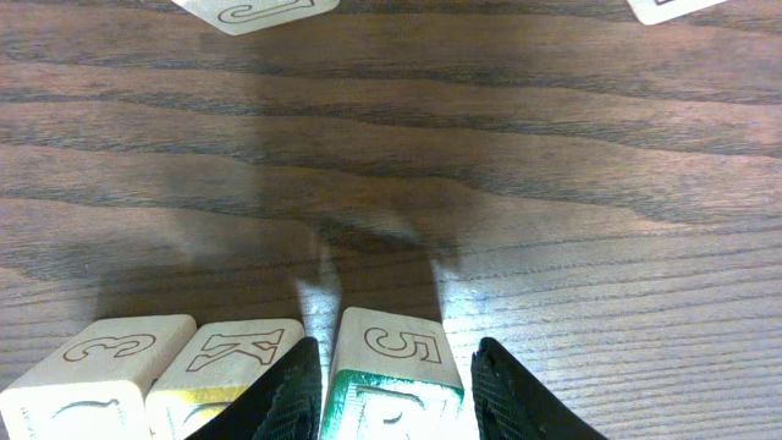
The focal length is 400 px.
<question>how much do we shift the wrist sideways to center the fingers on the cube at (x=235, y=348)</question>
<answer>left 1.5in</answer>
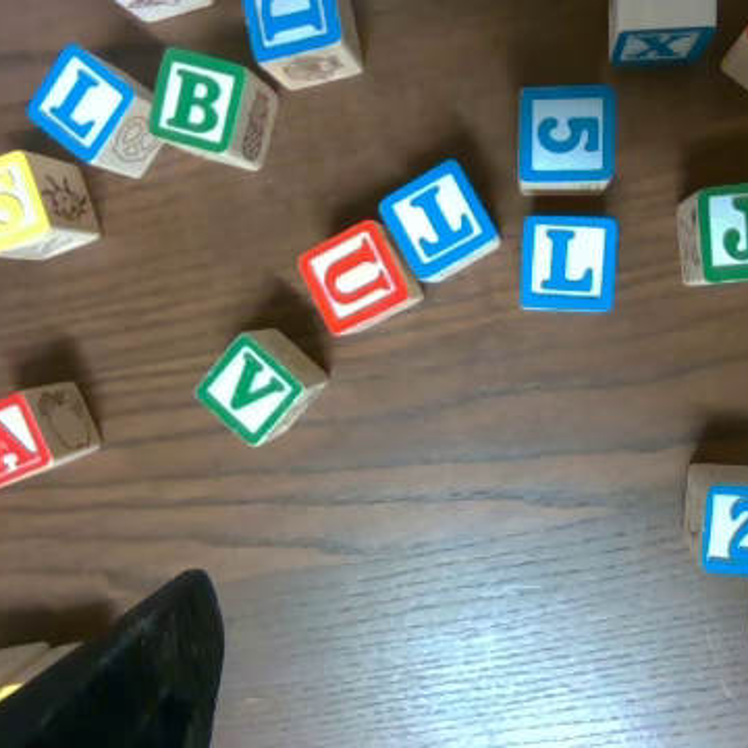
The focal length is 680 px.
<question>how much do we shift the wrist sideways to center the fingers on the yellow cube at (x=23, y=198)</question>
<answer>left 6.2in</answer>
